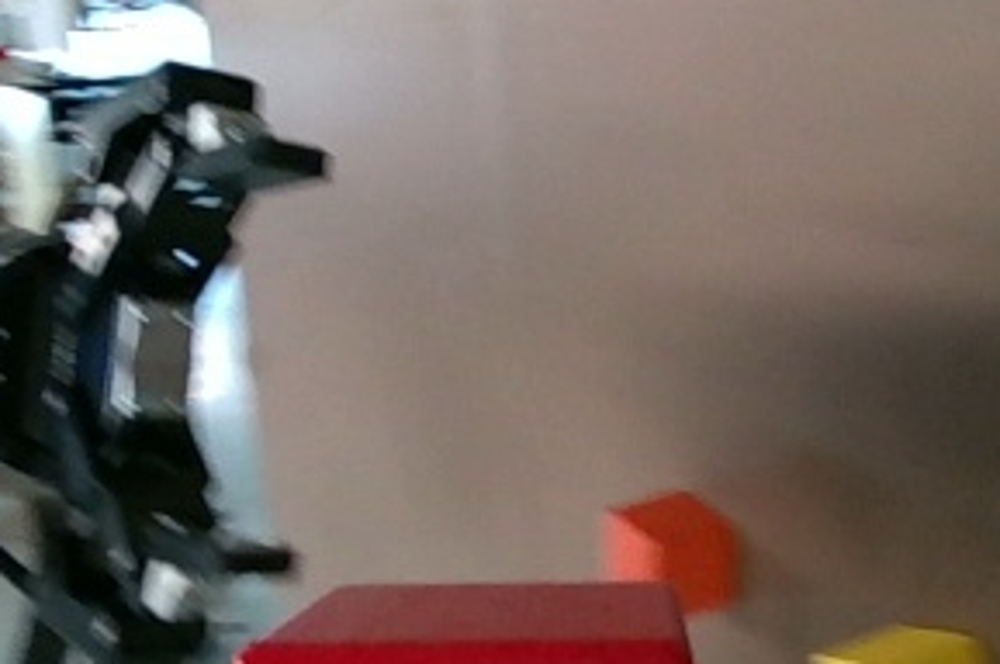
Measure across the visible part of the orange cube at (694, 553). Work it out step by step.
Real size ≈ 7.6 cm
Opposite edges: (603, 553), (745, 553)
Apparent size = 745 − 603 = 142 px
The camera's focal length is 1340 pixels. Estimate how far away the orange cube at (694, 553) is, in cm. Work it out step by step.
Depth = focal length × real size / apparent size = 1340 × 7.6 / 142 = 71.7 cm
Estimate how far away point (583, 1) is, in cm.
76.4
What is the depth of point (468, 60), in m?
0.913
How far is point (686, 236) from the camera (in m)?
0.706
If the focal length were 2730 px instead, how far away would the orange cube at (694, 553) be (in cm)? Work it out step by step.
Depth = focal length × real size / apparent size = 2730 × 7.6 / 142 = 146.1 cm
